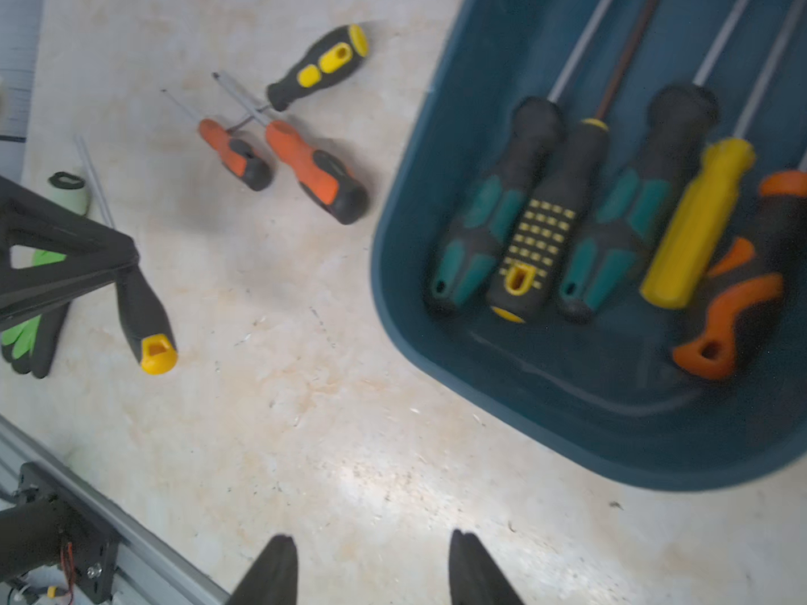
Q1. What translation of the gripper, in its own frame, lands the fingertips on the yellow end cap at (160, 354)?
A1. 5.1 inches left, then 1.2 inches down, then 5.3 inches forward

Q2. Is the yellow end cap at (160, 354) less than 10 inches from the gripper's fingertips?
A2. yes

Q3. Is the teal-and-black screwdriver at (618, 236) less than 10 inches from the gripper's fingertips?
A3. yes

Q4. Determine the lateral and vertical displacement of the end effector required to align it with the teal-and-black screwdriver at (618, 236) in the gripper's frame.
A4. 4.0 inches right, then 1.8 inches up

